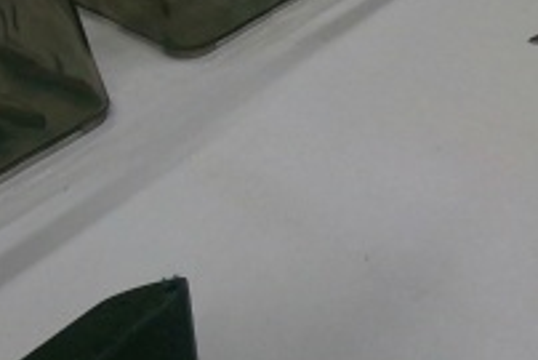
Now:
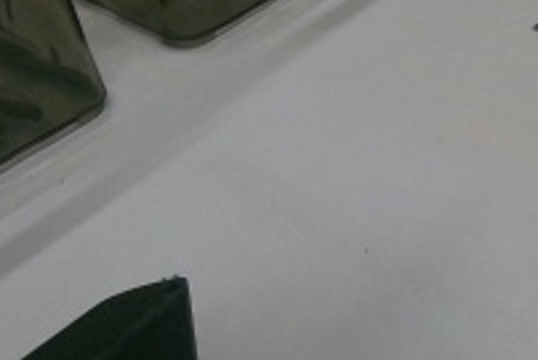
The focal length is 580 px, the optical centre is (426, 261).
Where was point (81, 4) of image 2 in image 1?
[85, 14]
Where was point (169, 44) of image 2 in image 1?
[170, 54]
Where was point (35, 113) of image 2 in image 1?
[40, 121]
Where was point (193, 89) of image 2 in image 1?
[194, 98]
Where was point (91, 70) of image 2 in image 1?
[95, 80]
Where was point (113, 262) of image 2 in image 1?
[115, 268]
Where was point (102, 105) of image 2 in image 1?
[105, 114]
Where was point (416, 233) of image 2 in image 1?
[415, 240]
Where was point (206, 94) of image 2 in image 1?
[208, 104]
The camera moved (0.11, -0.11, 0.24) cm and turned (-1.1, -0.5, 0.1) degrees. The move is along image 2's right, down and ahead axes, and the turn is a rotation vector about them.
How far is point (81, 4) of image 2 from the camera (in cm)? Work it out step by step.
Match in image 1: (85, 14)
Lens distortion: small
Corrected for the turn = (85, 14) rotated by (1.1, 0.5, -0.1) degrees = (89, 3)
Parallax in x = 89 − 81 = 8 px, too small to triangulate
Estimated depth ≈ 21.2 cm
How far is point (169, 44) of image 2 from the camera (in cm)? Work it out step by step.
Match in image 1: (170, 54)
Lens distortion: small
Corrected for the turn = (170, 54) rotated by (1.1, 0.5, -0.1) degrees = (174, 43)
Parallax in x = 174 − 169 = 5 px, too small to triangulate
Estimated depth ≈ 20.2 cm
